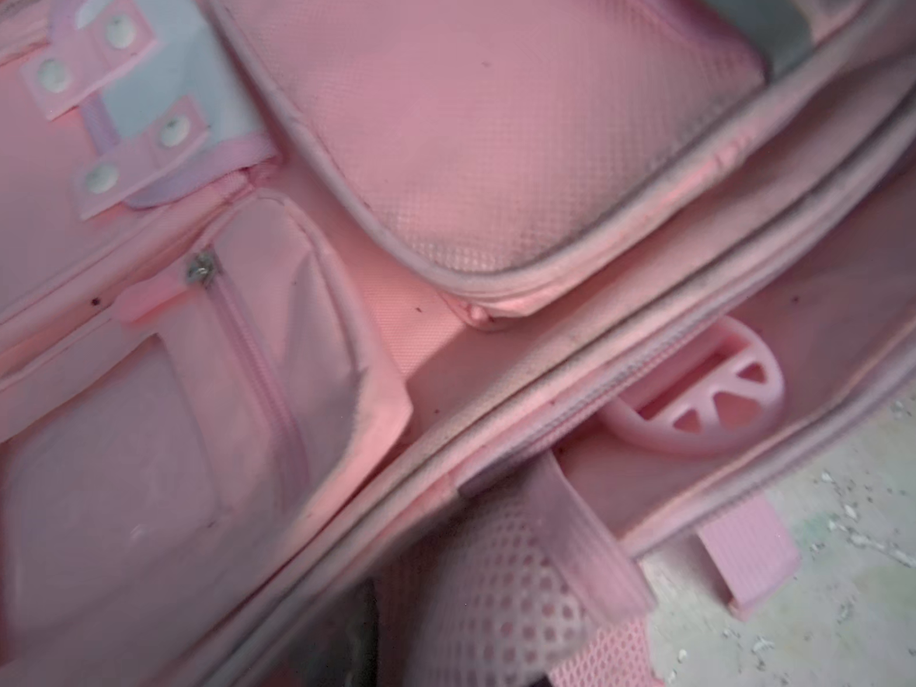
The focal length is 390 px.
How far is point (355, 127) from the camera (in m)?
0.107
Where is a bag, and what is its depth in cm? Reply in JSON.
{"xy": [265, 382], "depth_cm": 10.1}
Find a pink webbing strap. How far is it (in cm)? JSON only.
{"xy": [748, 539], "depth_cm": 17.7}
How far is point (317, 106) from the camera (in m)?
0.116
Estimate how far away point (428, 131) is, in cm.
9.6
